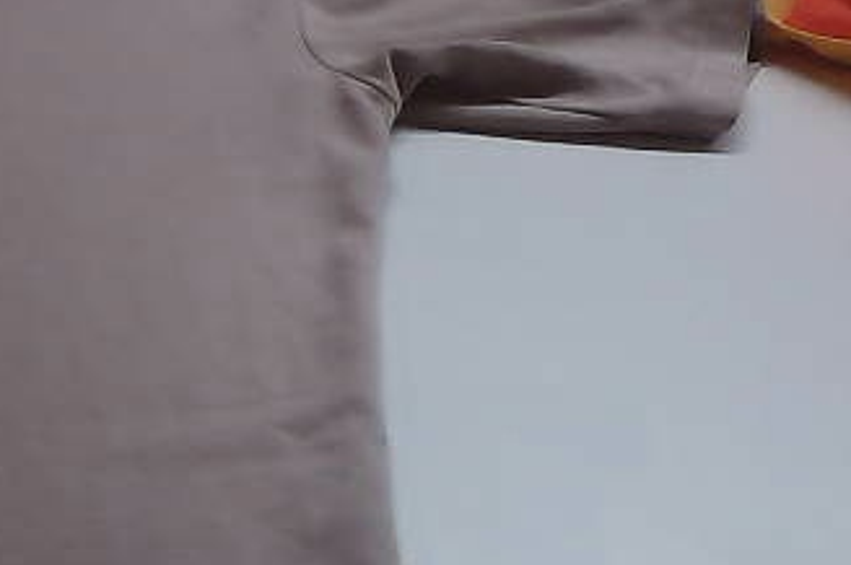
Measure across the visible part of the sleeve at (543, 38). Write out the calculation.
Physical size ≈ 20.6 cm
Edges: (305, 14), (749, 60)
Size in pixels = √((749 - 305)² + (60 - 14)²) = 446 px
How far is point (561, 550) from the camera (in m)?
0.293
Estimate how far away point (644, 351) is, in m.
0.368
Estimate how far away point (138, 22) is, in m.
0.504
